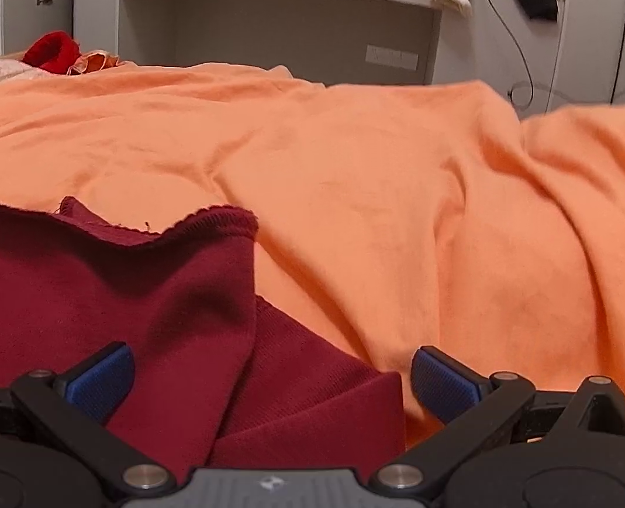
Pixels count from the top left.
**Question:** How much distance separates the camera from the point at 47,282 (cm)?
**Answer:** Approximately 15.1 centimeters.

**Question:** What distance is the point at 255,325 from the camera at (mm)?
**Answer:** Around 147 millimeters.

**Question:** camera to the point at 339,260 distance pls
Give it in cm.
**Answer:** I'd estimate 19.2 centimeters.

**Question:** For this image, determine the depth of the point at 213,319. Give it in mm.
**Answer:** The depth is 145 millimeters.

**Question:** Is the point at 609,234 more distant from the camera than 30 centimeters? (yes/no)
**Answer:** No.

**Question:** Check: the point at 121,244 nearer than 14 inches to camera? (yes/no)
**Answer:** Yes.

